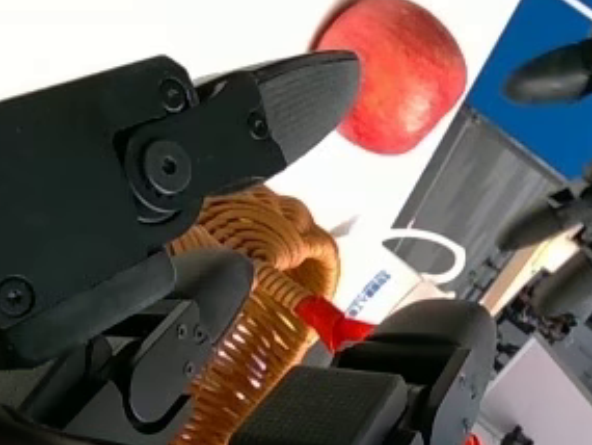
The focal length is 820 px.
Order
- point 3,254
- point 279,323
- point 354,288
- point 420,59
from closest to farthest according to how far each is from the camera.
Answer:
point 3,254 → point 279,323 → point 420,59 → point 354,288

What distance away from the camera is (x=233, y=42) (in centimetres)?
37.3

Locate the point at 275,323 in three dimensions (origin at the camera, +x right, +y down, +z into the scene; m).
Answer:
(-0.006, 0.030, 0.241)

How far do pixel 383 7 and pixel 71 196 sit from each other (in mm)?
360

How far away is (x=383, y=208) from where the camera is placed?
0.68 metres

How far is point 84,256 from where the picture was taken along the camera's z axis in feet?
0.29

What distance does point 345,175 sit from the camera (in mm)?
565

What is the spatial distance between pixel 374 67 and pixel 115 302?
13.19 inches

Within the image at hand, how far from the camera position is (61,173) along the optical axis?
0.279 ft

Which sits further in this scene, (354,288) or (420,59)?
(354,288)

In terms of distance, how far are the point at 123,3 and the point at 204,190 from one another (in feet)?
0.71

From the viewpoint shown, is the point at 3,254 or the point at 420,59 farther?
the point at 420,59

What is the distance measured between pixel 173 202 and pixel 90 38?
21.7 centimetres

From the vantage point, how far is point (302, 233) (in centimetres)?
27.0

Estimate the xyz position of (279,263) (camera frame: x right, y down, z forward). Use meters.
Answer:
(-0.005, 0.013, 0.256)

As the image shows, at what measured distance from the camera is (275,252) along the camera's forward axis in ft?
0.84

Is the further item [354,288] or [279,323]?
[354,288]

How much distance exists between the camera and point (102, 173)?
0.09 meters

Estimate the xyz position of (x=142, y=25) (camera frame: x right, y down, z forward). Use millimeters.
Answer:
(-56, -72, 313)

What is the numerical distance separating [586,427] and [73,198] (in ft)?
5.38

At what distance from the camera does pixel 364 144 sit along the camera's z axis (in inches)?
17.76

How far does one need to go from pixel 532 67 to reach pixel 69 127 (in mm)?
307

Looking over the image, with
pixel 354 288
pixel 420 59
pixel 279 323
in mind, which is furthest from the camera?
pixel 354 288
